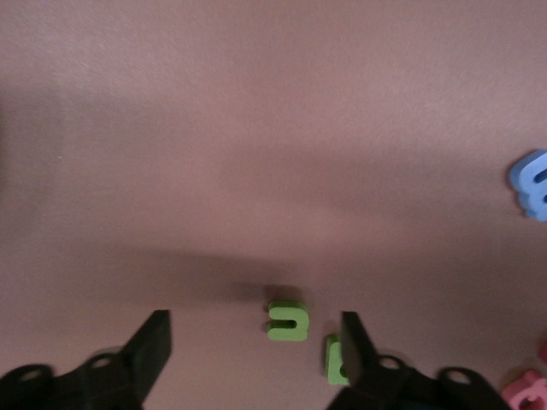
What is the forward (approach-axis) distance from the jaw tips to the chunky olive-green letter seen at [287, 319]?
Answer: 1.6 in
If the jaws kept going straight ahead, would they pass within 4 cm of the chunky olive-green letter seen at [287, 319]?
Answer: Yep
